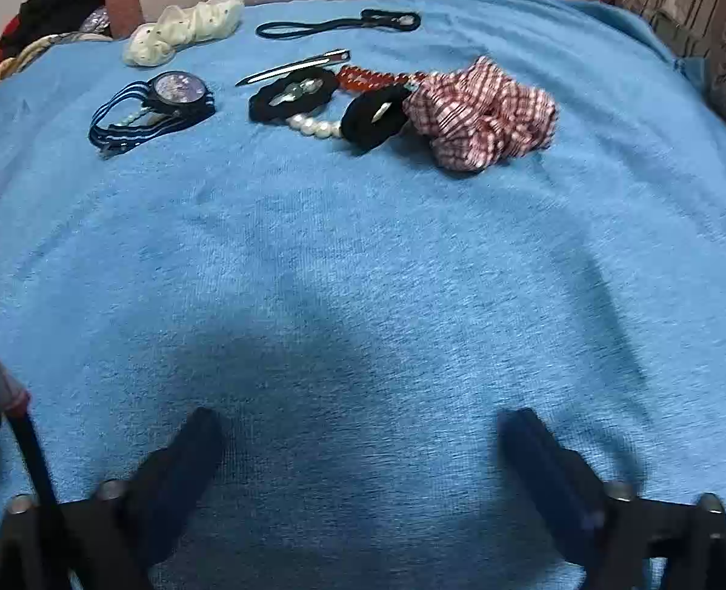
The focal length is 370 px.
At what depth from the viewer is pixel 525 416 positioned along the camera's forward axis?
0.319 feet

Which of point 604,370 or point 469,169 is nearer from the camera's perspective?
point 604,370

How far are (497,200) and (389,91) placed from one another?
0.077 metres

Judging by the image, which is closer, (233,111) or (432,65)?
(233,111)

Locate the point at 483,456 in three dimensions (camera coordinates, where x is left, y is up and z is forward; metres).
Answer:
(-0.037, -0.049, 0.102)

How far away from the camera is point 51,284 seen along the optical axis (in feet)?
0.471

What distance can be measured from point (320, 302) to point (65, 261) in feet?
0.474

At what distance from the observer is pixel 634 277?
0.129 meters

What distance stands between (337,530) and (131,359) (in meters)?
0.098

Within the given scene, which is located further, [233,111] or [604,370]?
[233,111]

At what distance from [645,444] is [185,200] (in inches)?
8.75

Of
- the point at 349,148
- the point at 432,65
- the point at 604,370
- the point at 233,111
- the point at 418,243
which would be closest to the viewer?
the point at 604,370

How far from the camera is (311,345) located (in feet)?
0.410

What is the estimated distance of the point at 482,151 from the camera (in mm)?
156

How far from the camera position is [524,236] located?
5.74 inches

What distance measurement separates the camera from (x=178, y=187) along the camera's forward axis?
17.4cm

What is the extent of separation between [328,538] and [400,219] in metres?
0.123

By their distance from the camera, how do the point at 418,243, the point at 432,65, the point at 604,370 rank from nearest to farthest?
the point at 604,370, the point at 418,243, the point at 432,65

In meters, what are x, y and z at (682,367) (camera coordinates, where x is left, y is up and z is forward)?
(-0.126, -0.027, 0.105)

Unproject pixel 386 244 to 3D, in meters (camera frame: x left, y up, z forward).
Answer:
(-0.010, 0.020, 0.148)

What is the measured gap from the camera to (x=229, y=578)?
0.084 m

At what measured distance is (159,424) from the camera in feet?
0.361

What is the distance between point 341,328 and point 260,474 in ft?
0.184
